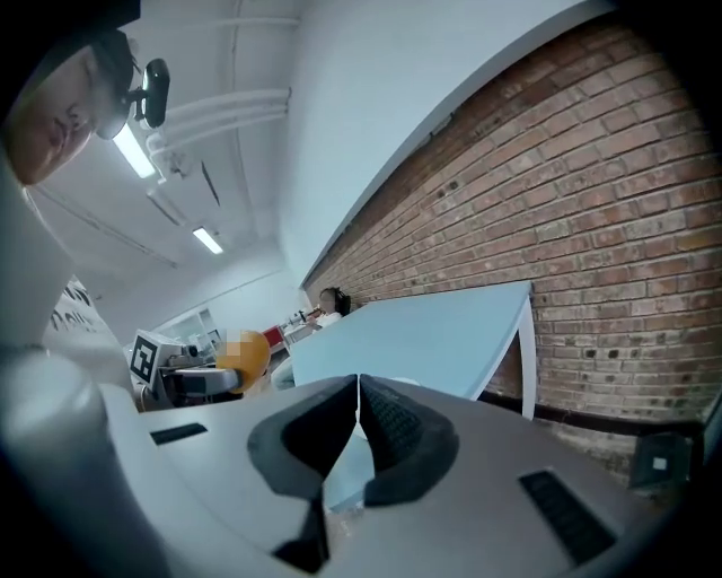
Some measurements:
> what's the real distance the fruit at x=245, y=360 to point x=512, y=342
Roughly 94.2 centimetres in a straight line.
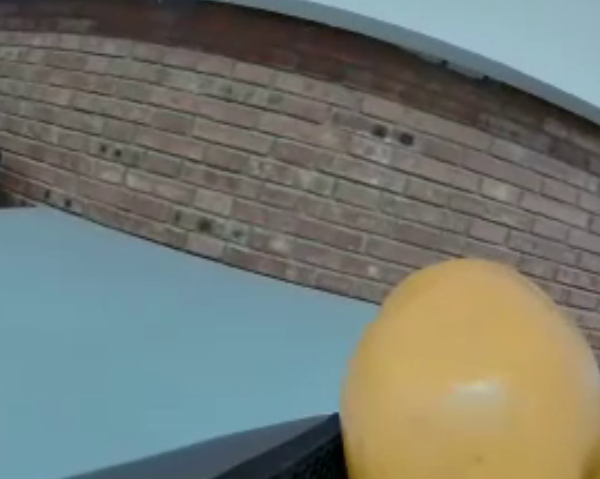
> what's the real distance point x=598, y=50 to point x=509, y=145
Roughly 36.6 centimetres in a straight line.
